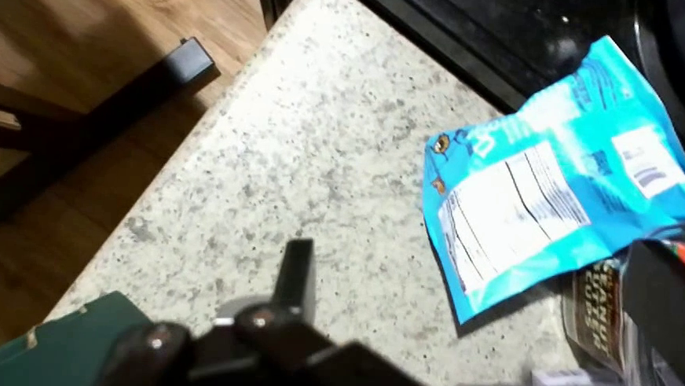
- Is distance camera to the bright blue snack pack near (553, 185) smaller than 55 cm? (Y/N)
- Y
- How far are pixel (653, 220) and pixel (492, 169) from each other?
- ~9.7 cm
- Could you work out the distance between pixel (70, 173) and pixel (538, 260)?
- ~112.5 cm
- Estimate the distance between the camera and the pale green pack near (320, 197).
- No pale green pack in view, so I can't say.
